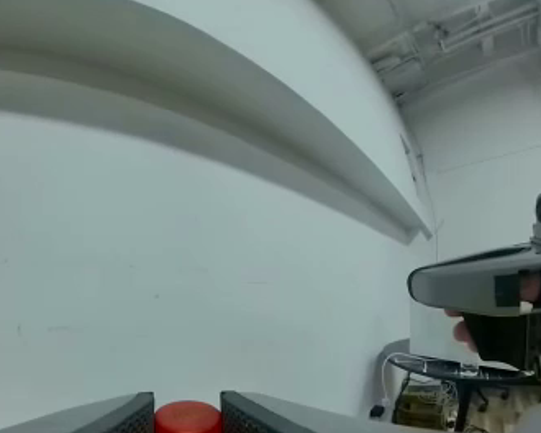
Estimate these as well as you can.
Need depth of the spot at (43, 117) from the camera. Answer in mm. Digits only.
296

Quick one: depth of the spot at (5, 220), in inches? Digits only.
8.6

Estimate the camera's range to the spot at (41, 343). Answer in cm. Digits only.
20.6

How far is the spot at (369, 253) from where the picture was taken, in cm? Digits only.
123.4

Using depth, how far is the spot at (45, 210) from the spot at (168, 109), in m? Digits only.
0.343

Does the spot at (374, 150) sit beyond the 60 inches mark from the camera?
no

